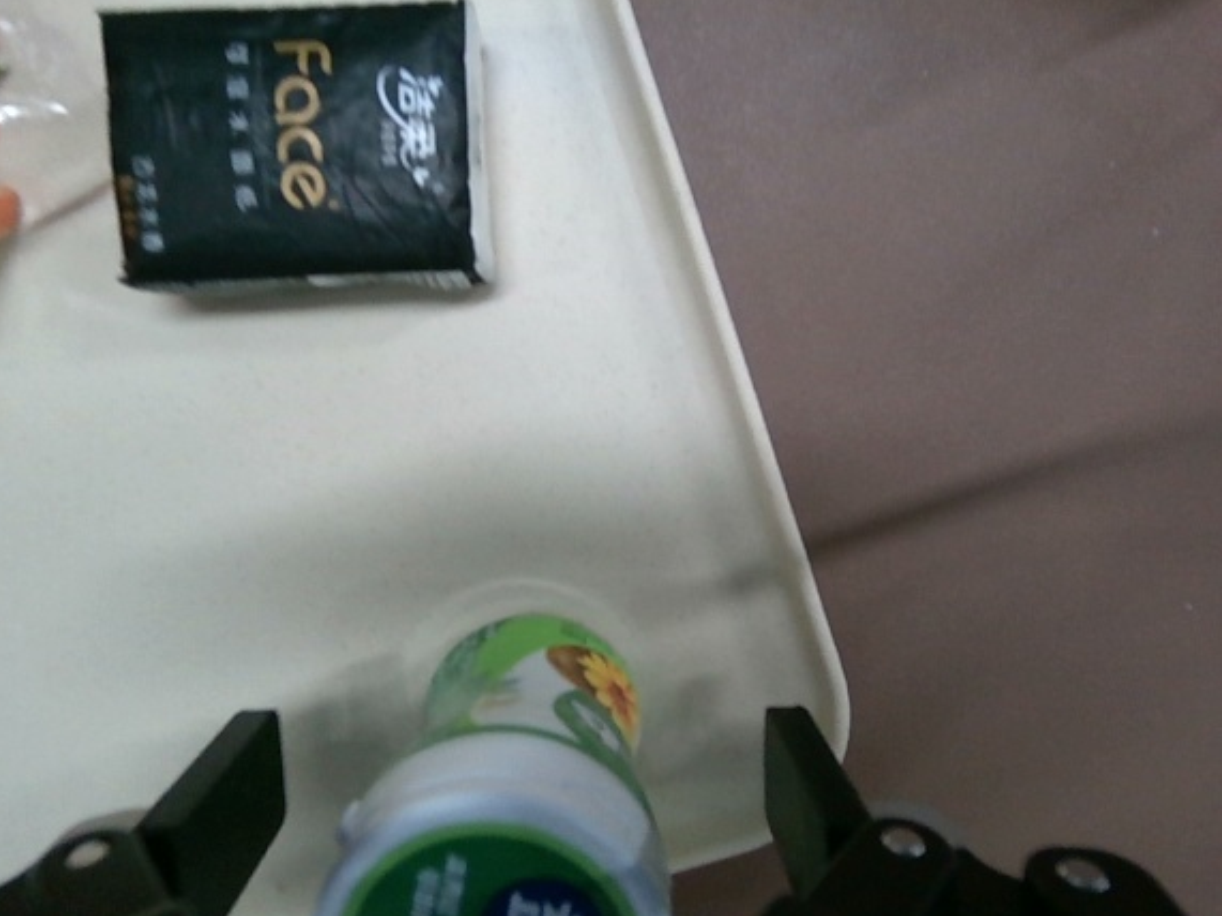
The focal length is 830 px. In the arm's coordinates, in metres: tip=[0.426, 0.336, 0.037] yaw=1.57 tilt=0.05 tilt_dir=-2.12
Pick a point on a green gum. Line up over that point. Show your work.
Green gum: at (512, 805)
Going straight down, the gripper lands at: (531, 716)
Offset right in the image ≈ 0.003 m
Offset up in the image ≈ 0.007 m (measured in the arm's xy plane; from this camera angle, the point appears below the landing spot)
Image right, in the arm's axes = (cos(yaw), sin(yaw)) = (cos(1.57), sin(1.57)) = (0.001, 1.000)
Image up, in the arm's axes = (-sin(yaw), cos(yaw)) = (-1.000, 0.001)
Move = offset right × image right + offset up × image up = 0.003 × (0.001, 1.000) + 0.007 × (-1.000, 0.001) = (-0.007, 0.003) m
Target = tip + move = (0.426, 0.336) + (-0.007, 0.003) = (0.419, 0.339) m
Distance to move = √((-0.007)² + 0.003²) = 0.008 m
Lined up to begin with (within 0.02 m)? 0.008 < 0.02, so yes
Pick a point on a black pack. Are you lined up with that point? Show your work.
Black pack: at (296, 144)
Going straight down, the gripper lands at: (531, 716)
Offset right in the image ≈ -0.044 m
Offset up in the image ≈ 0.109 m
Image right, in the arm's axes = (cos(yaw), sin(yaw)) = (cos(1.57), sin(1.57)) = (0.001, 1.000)
Image up, in the arm's axes = (-sin(yaw), cos(yaw)) = (-1.000, 0.001)
Move = offset right × image right + offset up × image up = -0.044 × (0.001, 1.000) + 0.109 × (-1.000, 0.001) = (-0.109, -0.044) m
Target = tip + move = (0.426, 0.336) + (-0.109, -0.044) = (0.317, 0.292) m
Distance to move = √((-0.109)² + (-0.044)²) = 0.118 m
Lined up (within 0.02 m)? 0.118 ≥ 0.02, so no
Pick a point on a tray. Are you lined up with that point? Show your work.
Tray: at (210, 542)
Going straight down, the gripper lands at: (531, 716)
Offset right in the image ≈ -0.081 m
Offset up in the image ≈ 0.024 m
Image right, in the arm's axes = (cos(yaw), sin(yaw)) = (cos(1.57), sin(1.57)) = (0.001, 1.000)
Image up, in the arm's axes = (-sin(yaw), cos(yaw)) = (-1.000, 0.001)
Move = offset right × image right + offset up × image up = -0.081 × (0.001, 1.000) + 0.024 × (-1.000, 0.001) = (-0.024, -0.081) m
Target = tip + move = (0.426, 0.336) + (-0.024, -0.081) = (0.402, 0.255) m
Distance to move = √((-0.024)² + (-0.081)²) = 0.084 m
Lined up (within 0.02 m)? 0.084 ≥ 0.02, so no
